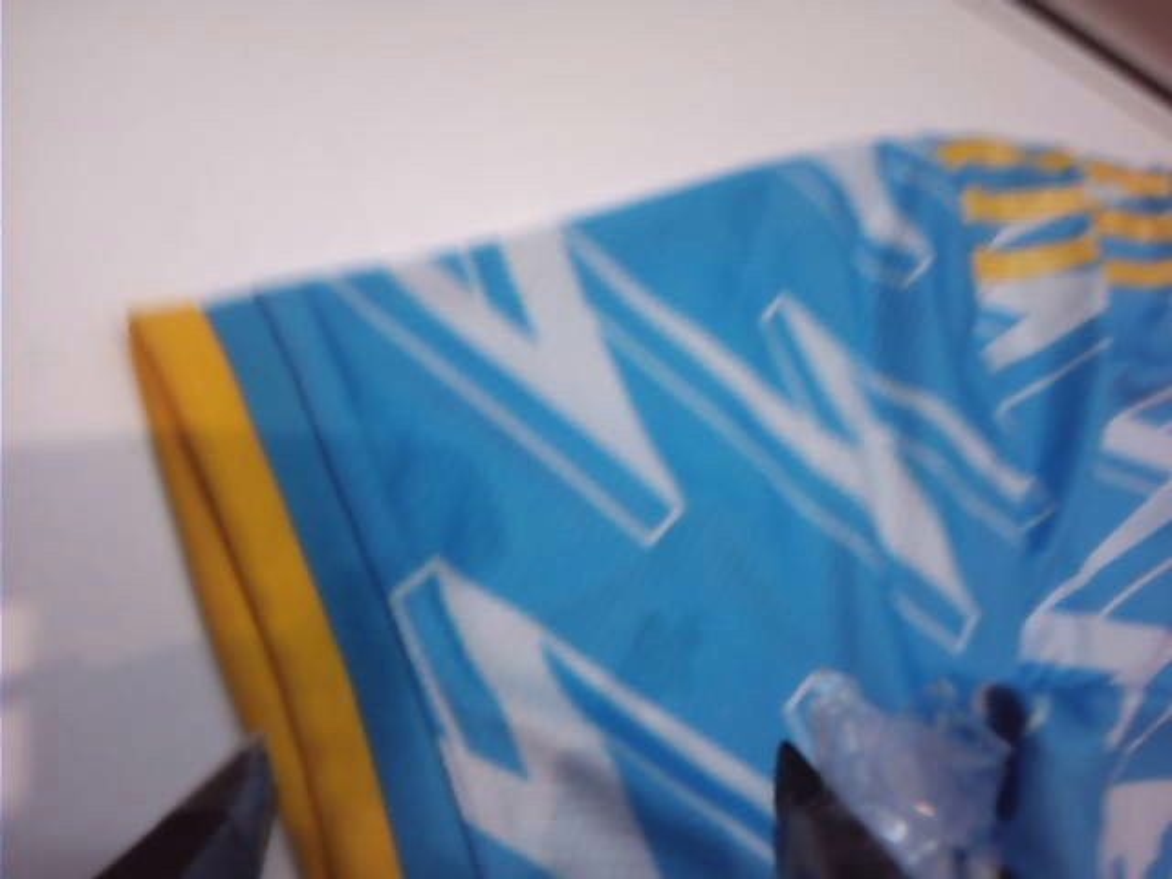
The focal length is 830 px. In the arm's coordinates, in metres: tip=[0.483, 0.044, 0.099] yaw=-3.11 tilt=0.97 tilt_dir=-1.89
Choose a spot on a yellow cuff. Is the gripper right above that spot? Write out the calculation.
Yellow cuff: at (259, 607)
Going straight down, the gripper lands at: (390, 772)
Gap right in the image ≈ -0.026 m
Gap up in the image ≈ 0.026 m
Image right, in the arm's axes = (cos(yaw), sin(yaw)) = (cos(-3.11), sin(-3.11)) = (-1.000, -0.032)
Image up, in the arm's axes = (-sin(yaw), cos(yaw)) = (0.032, -1.000)
Move = gap right × image right + gap up × image up = -0.026 × (-1.000, -0.032) + 0.026 × (0.032, -1.000) = (0.027, -0.025) m
Target = tip + move = (0.483, 0.044) + (0.027, -0.025) = (0.510, 0.019) m
Length of the move = √(0.027² + (-0.025)²) = 0.037 m
Lined up (within 0.02 m)? 0.037 ≥ 0.02, so no
